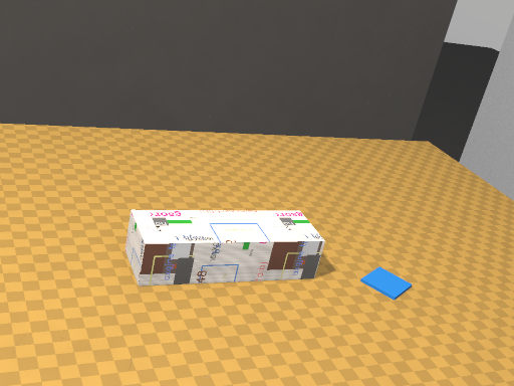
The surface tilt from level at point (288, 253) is 90°.
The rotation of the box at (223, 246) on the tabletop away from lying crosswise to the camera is 22°.
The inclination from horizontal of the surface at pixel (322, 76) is 90°.
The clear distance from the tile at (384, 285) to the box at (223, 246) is 0.059 meters.
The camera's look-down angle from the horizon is 25°.
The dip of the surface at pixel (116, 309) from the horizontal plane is 0°.
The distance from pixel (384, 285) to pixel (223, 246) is 0.210 meters.
